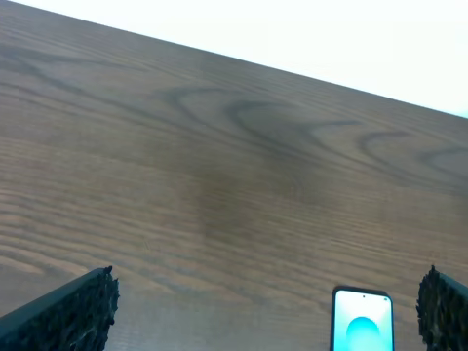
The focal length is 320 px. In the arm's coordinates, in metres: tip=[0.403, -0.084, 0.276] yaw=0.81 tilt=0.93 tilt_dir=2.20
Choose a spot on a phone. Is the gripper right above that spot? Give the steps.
Phone: pixel (362, 311)
Spot straight below the gripper: (206, 317)
Error right in the picture ~ 0.181 m
Error up in the picture ~ 0.008 m
Picture right, in the arm's axes = (cos(yaw), sin(yaw)) = (cos(0.81), sin(0.81)) = (0.689, 0.724)
Picture up, in the arm's axes = (-sin(yaw), cos(yaw)) = (-0.724, 0.689)
Move = error right * picture right + error up * picture up = 0.181 * (0.689, 0.724) + 0.008 * (-0.724, 0.689) = (0.119, 0.137) m
Goal = tip + move = (0.403, -0.084) + (0.119, 0.137) = (0.522, 0.053) m
Distance to move = sqrt(0.119**2 + 0.137**2) = 0.181 m
Lined up (within 0.02 m)? 0.181 >= 0.02, so no
